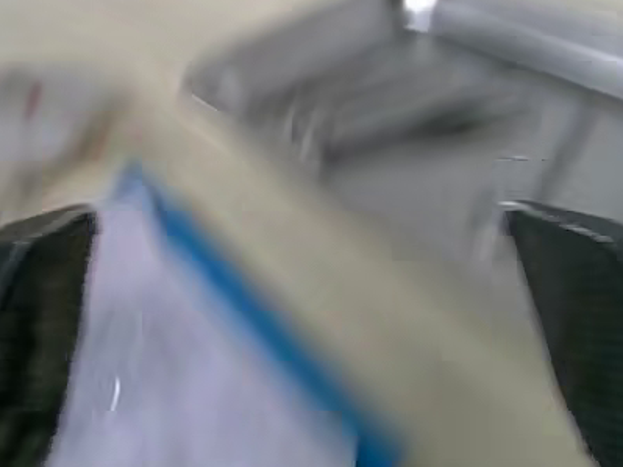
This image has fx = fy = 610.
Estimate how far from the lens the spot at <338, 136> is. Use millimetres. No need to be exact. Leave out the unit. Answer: 315
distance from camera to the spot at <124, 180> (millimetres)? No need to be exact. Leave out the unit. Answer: 299
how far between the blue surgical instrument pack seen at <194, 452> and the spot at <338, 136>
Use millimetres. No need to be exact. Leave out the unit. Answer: 175
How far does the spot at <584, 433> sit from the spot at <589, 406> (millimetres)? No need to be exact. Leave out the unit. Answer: 4
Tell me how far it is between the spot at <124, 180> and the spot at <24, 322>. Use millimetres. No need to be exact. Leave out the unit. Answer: 243
